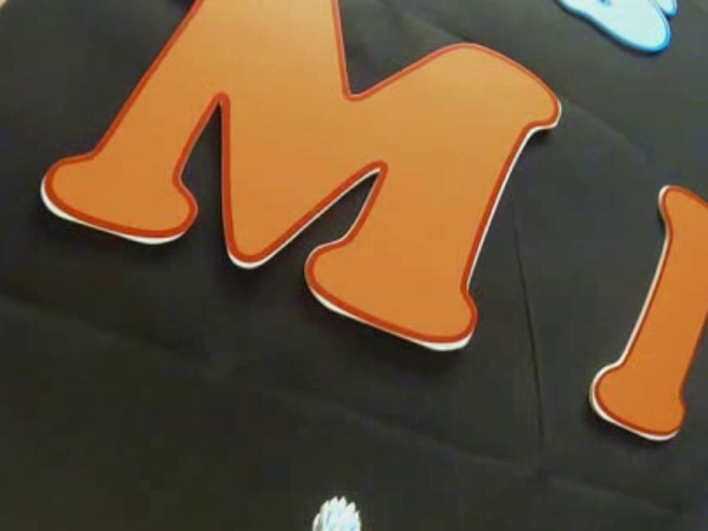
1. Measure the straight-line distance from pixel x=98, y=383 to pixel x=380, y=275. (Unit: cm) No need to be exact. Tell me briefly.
The distance separating pixel x=98, y=383 and pixel x=380, y=275 is roughly 23 cm.
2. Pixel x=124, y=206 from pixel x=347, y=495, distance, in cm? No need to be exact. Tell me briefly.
Pixel x=347, y=495 lies at a distance from pixel x=124, y=206 of about 32 cm.
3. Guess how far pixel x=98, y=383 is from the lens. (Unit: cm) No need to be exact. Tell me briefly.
Seen from the camera, pixel x=98, y=383 lies at a depth of 37 cm.
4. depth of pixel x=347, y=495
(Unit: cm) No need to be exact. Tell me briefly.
Measured from the camera, pixel x=347, y=495 is 43 cm away.
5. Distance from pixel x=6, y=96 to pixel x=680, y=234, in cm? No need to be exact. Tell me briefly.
The distance separating pixel x=680, y=234 and pixel x=6, y=96 is roughly 65 cm.
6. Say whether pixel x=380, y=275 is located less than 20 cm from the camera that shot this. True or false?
false
